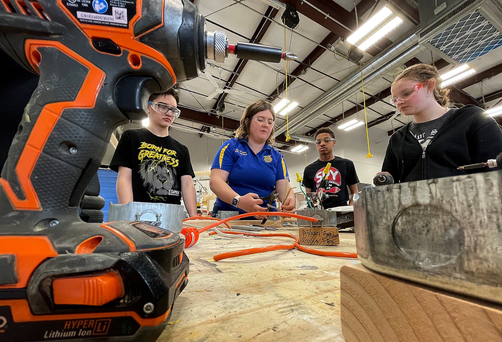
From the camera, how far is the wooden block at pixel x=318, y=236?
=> about 28.2 in
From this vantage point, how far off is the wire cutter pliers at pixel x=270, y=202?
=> about 46.2 in
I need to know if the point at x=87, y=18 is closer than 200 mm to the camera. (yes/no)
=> no
